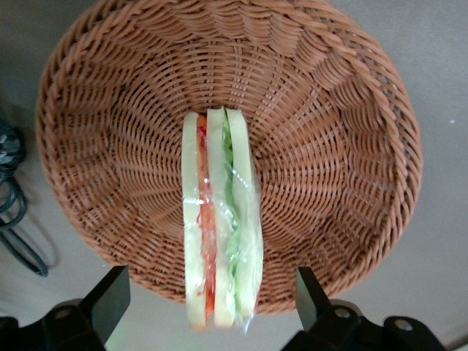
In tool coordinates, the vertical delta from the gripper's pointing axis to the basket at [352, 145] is 6.8 cm up.
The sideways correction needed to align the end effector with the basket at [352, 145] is 10.6 cm to the right.
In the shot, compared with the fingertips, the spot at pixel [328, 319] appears lower.
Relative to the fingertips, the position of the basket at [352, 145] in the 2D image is higher.
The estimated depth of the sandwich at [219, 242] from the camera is 18.9 cm.
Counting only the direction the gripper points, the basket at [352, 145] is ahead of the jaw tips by 7.5 cm.
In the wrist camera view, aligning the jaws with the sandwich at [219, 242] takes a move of 0.1 cm to the right and 0.6 cm up.
